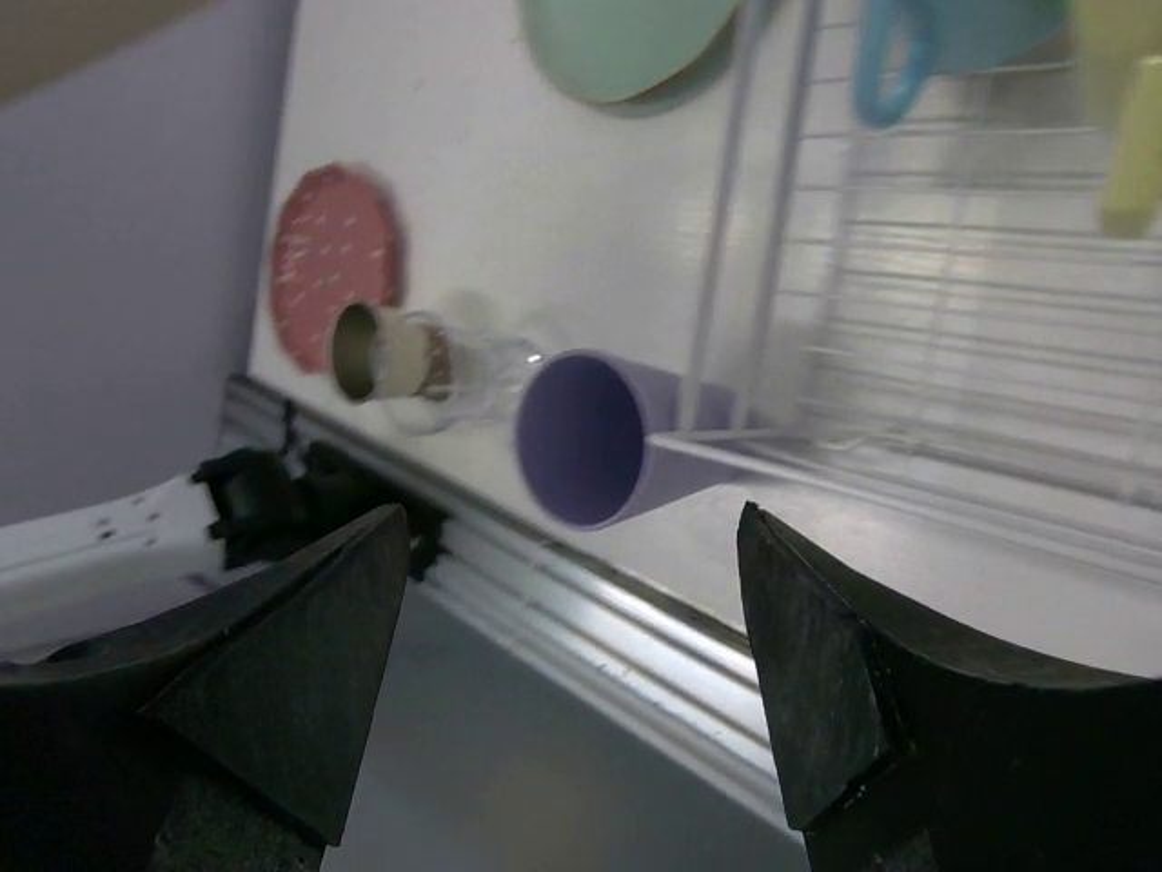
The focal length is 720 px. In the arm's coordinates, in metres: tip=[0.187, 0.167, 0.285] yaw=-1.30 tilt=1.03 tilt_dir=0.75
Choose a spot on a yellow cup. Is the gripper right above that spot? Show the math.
Yellow cup: at (1115, 31)
Where the gripper would land: (919, 465)
Offset right in the image ≈ 0.087 m
Offset up in the image ≈ 0.137 m
Image right, in the arm's axes = (cos(yaw), sin(yaw)) = (cos(-1.30), sin(-1.30)) = (0.267, -0.964)
Image up, in the arm's axes = (-sin(yaw), cos(yaw)) = (0.964, 0.267)
Move = offset right * image right + offset up * image up = 0.087 * (0.267, -0.964) + 0.137 * (0.964, 0.267) = (0.155, -0.047) m
Target = tip + move = (0.187, 0.167) + (0.155, -0.047) = (0.342, 0.120) m
Distance to move = sqrt(0.155^2 + (-0.047)^2) = 0.162 m
Lined up (within 0.02 m)? 0.162 >= 0.02, so no
